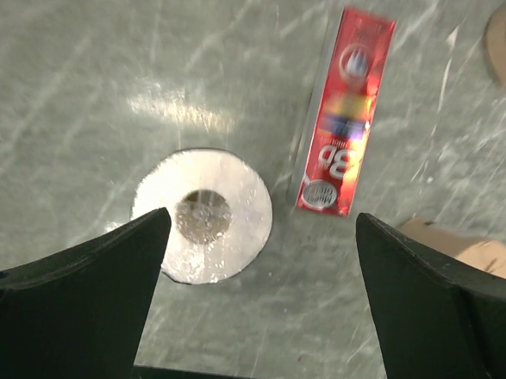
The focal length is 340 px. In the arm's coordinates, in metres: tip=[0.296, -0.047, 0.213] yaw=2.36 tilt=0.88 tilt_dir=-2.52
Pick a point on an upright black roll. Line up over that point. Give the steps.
Upright black roll: pixel (203, 214)
Spot straight below the gripper: (241, 199)
Offset right in the picture ≈ -0.027 m
Offset up in the picture ≈ -0.011 m
Picture right, in the arm's axes = (cos(yaw), sin(yaw)) = (cos(2.36), sin(2.36)) = (-0.710, 0.704)
Picture up, in the arm's axes = (-sin(yaw), cos(yaw)) = (-0.704, -0.710)
Move = offset right × picture right + offset up × picture up = -0.027 × (-0.710, 0.704) + (-0.011) × (-0.704, -0.710) = (0.027, -0.011) m
Target = tip + move = (0.296, -0.047) + (0.027, -0.011) = (0.323, -0.058) m
Length of the move = √(0.027² + (-0.011)²) = 0.029 m
Lined up already (within 0.02 m)? 0.029 ≥ 0.02, so no
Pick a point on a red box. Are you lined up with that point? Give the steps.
Red box: pixel (345, 146)
Spot straight below the gripper: (241, 199)
Offset right in the picture ≈ 0.106 m
Offset up in the picture ≈ 0.046 m
Picture right, in the arm's axes = (cos(yaw), sin(yaw)) = (cos(2.36), sin(2.36)) = (-0.710, 0.704)
Picture up, in the arm's axes = (-sin(yaw), cos(yaw)) = (-0.704, -0.710)
Move = offset right × picture right + offset up × picture up = 0.106 × (-0.710, 0.704) + 0.046 × (-0.704, -0.710) = (-0.108, 0.042) m
Target = tip + move = (0.296, -0.047) + (-0.108, 0.042) = (0.188, -0.005) m
Length of the move = √((-0.108)² + 0.042²) = 0.116 m
Lined up (within 0.02 m)? 0.116 ≥ 0.02, so no
